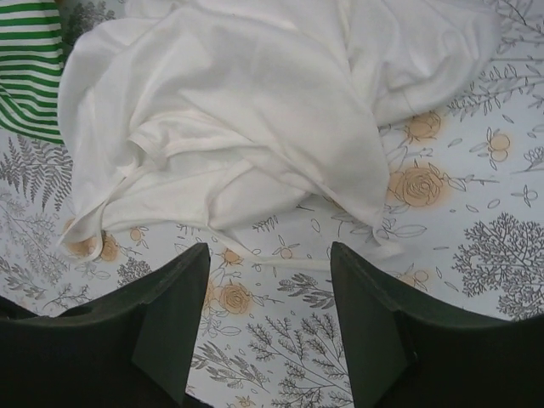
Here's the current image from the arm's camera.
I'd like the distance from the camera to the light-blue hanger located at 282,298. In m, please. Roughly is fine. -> I don't see a light-blue hanger.
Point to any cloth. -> 255,110
